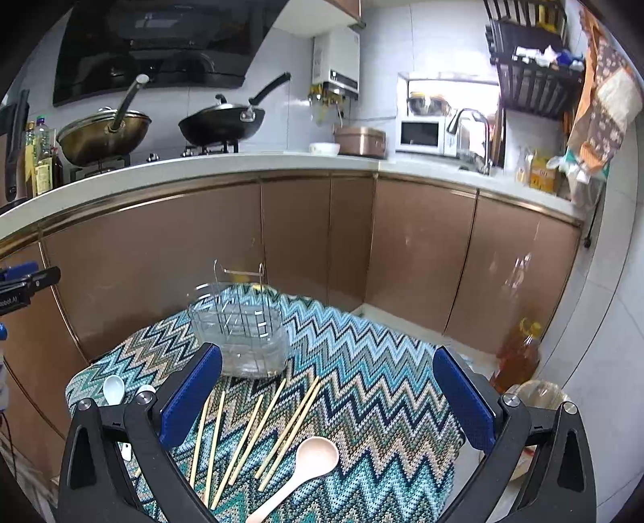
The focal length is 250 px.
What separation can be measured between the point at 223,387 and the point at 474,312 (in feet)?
3.157

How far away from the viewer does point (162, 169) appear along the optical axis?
0.388 meters

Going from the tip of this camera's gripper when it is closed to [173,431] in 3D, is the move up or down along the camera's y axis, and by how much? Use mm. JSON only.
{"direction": "down", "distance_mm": 19}

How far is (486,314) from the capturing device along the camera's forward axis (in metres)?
0.863

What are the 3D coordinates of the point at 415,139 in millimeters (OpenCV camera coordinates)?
(540, -832, 1304)

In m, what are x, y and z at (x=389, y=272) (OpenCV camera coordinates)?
(0.286, -0.005, 1.136)

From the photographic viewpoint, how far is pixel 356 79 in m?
1.263

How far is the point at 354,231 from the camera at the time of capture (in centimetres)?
101.4

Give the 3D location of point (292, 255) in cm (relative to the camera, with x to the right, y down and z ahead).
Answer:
(-11.2, -5.8, 78.2)

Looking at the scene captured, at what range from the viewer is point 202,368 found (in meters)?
0.090

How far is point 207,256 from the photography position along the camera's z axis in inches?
21.64

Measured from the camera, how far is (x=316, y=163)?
2.359 feet

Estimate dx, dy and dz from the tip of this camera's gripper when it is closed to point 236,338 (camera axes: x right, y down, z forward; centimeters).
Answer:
(-12.6, 5.2, 18.9)

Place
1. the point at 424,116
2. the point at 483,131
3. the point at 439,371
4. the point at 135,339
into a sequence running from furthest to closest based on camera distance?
1. the point at 424,116
2. the point at 483,131
3. the point at 135,339
4. the point at 439,371

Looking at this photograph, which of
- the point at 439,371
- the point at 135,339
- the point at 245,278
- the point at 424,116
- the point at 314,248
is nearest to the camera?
the point at 439,371

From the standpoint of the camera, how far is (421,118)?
48.14 inches

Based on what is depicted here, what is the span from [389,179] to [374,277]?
47.4 cm

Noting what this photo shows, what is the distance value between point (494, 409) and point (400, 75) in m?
1.835

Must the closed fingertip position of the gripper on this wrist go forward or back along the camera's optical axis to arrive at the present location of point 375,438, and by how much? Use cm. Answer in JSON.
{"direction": "forward", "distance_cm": 13.8}

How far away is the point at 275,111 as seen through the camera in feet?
3.666

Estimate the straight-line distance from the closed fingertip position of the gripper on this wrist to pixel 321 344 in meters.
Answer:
0.333

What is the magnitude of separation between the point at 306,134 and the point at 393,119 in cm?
58.8

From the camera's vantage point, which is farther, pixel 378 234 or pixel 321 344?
pixel 378 234

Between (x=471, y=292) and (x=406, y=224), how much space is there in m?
0.399

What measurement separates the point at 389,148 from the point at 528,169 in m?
0.901

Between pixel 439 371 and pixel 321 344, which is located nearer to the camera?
pixel 439 371

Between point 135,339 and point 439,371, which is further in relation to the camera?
point 135,339
